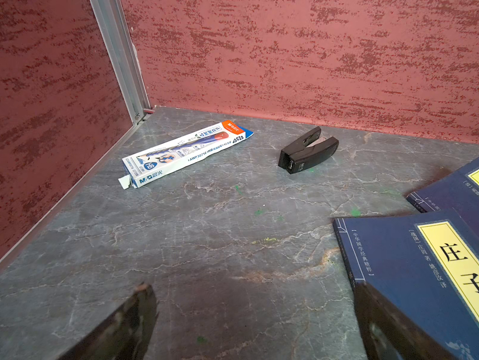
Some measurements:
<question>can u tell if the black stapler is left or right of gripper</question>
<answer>Right.</answer>
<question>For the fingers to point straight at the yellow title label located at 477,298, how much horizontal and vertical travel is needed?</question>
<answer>Right by 19.1 cm and down by 7.5 cm.</answer>
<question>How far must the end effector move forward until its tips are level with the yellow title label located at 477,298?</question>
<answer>Around 4.8 cm.</answer>
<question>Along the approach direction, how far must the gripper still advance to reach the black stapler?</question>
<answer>Around 21.1 cm.</answer>
